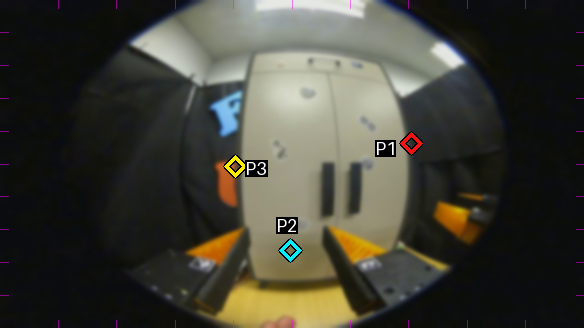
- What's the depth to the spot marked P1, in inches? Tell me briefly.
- Looks like 27.1 in.
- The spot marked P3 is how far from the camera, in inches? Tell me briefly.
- Roughly 13.7 in.
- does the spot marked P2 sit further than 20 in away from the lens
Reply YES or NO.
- NO
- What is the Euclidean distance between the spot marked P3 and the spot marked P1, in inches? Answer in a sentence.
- It's about 38.9 in.
